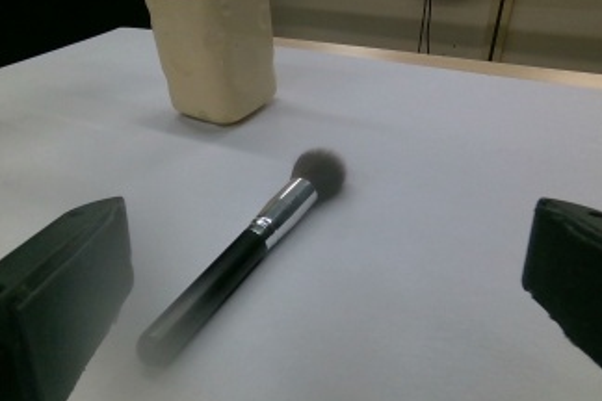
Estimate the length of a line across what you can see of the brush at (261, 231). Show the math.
Physical size ≈ 15.4 cm
Edges: (141, 355), (336, 156)
Size in pixels = sqrt((336 - 141)^2 + (355 - 156)^2) = 279 px
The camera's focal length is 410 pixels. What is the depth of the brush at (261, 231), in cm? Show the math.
Distance = focal length * physical size / size in pixels = 410 * 15.4 / 279 = 22.6 cm
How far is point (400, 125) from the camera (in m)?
0.33
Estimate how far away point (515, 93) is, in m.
0.37
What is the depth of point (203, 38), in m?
0.31
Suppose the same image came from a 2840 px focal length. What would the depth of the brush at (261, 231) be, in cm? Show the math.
Distance = focal length * physical size / size in pixels = 2840 * 15.4 / 279 = 156.8 cm
